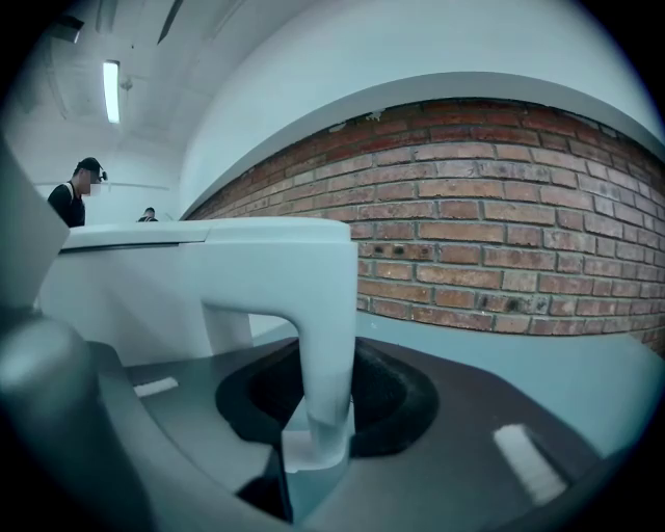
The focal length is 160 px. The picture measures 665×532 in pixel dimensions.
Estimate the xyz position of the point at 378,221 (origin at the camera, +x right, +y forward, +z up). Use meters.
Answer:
(0.153, 0.469, 0.118)

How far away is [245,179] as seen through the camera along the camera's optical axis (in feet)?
2.98

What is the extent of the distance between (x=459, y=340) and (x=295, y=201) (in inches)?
29.80

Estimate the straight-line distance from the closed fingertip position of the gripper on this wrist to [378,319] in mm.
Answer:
412

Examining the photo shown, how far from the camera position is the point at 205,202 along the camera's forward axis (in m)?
1.47

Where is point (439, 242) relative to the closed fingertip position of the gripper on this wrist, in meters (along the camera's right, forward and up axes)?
(0.305, 0.270, 0.099)

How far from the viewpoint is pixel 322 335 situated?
0.218ft

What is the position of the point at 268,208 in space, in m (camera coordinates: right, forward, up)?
(-0.319, 0.773, 0.269)

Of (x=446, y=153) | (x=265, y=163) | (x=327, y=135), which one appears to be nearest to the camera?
(x=446, y=153)

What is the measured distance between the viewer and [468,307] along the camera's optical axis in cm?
33.4

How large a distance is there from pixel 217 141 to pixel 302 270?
62.89 inches

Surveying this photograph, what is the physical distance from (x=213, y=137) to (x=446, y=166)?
1.78m

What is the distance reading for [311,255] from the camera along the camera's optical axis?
0.06m

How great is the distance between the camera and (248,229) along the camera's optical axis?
6.4 centimetres

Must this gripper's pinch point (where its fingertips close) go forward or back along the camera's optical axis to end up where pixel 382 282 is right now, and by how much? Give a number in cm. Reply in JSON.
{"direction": "forward", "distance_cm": 36.4}

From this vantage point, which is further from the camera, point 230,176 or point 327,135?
point 230,176

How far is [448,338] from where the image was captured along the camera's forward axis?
323 millimetres

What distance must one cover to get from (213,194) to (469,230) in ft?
5.88

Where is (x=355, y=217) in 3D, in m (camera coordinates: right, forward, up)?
(0.088, 0.511, 0.140)

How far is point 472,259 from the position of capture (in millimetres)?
328

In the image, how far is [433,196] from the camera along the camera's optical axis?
1.228 ft

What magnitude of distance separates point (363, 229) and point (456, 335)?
41.6 centimetres

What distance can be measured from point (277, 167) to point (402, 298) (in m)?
0.82

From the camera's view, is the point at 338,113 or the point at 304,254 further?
the point at 338,113

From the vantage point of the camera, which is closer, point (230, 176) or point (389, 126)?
point (389, 126)

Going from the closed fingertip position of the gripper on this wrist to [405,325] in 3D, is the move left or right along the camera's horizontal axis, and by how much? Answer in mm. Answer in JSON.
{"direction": "right", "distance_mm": 228}

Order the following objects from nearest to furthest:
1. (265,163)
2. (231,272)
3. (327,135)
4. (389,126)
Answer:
(231,272) < (389,126) < (327,135) < (265,163)
